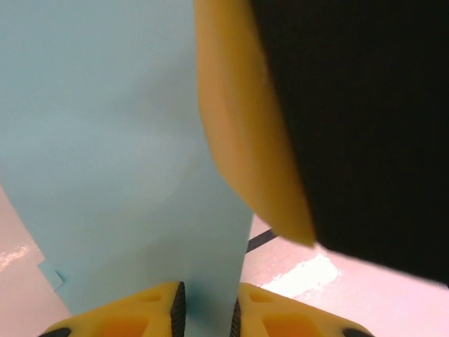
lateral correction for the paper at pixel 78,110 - left
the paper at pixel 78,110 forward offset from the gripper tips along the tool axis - 0.04 meters
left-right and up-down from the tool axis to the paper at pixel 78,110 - 0.05 meters to the left, then 0.05 meters up
